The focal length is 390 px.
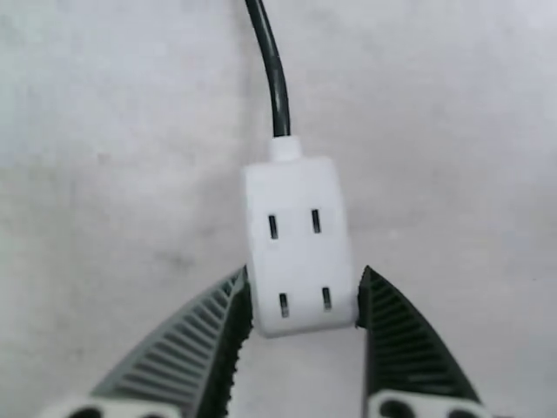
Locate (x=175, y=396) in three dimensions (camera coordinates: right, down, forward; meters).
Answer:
(-0.020, 0.036, 0.077)

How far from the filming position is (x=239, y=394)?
0.597ft

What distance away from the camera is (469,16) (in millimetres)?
124

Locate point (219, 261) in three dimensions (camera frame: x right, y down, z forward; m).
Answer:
(-0.024, 0.021, 0.161)

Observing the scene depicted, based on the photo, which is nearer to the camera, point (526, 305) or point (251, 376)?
point (526, 305)

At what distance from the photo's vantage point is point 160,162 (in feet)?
0.48

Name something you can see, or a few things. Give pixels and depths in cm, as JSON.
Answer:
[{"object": "socket block", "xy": [296, 226], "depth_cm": 10.7}]

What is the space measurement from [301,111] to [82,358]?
14.9 cm

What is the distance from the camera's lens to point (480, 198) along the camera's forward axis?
0.473 feet

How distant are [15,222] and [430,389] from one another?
0.536 ft

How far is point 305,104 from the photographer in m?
0.14

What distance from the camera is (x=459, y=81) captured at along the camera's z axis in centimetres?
13.1

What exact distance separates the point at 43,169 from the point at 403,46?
13.8cm

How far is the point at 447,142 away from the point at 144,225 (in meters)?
0.12

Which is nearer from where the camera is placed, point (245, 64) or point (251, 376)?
point (245, 64)

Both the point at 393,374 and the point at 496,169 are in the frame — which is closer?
the point at 393,374

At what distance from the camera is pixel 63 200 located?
0.16m

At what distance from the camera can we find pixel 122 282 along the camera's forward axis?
0.17 m
